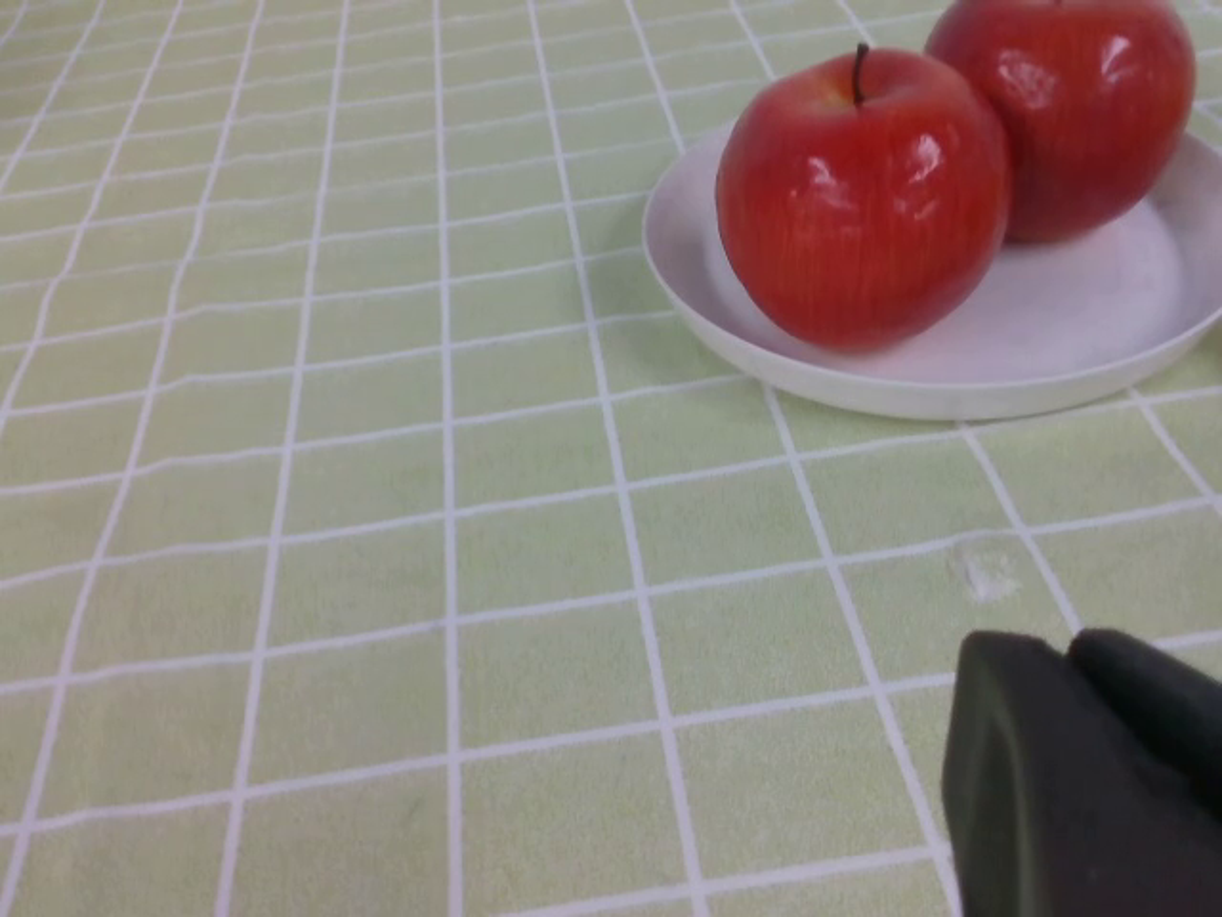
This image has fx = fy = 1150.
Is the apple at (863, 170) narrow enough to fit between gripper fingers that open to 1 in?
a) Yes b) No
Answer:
b) No
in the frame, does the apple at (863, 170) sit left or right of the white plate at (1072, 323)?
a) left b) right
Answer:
a) left
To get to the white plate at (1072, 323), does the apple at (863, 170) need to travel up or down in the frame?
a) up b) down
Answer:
b) down
